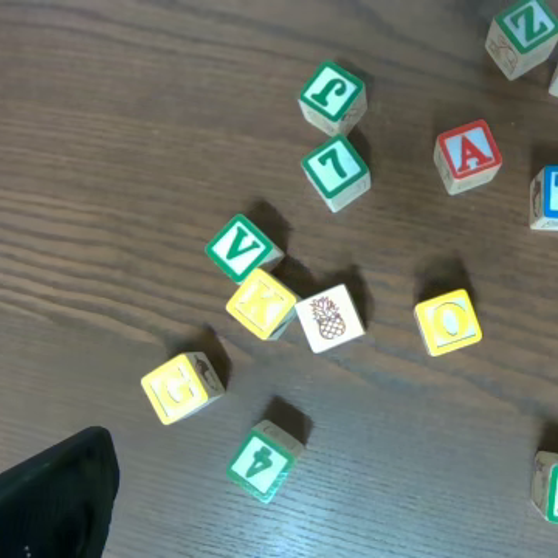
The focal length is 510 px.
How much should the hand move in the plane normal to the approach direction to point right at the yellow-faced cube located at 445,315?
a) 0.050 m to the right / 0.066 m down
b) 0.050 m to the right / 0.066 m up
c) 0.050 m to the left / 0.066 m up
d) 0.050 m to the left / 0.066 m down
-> a
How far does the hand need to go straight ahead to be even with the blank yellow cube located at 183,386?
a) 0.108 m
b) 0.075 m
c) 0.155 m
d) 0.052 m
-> c
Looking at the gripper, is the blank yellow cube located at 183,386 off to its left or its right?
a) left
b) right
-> a
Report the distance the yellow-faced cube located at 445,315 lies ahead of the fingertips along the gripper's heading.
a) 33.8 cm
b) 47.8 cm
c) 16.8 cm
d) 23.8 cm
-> c
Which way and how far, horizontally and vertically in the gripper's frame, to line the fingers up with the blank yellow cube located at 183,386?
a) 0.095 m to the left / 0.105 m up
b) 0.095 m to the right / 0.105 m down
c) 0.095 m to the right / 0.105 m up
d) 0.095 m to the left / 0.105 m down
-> d
